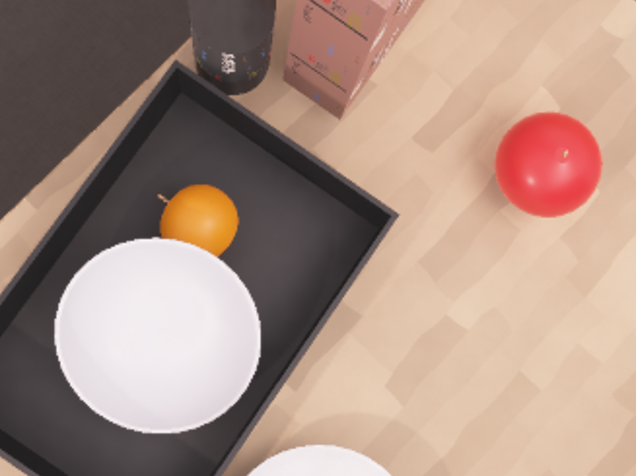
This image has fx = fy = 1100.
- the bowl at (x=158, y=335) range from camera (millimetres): 840
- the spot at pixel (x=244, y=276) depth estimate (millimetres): 861
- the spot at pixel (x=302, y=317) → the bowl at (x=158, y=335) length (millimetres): 112
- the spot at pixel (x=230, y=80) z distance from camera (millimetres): 836
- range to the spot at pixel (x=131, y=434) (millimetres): 840
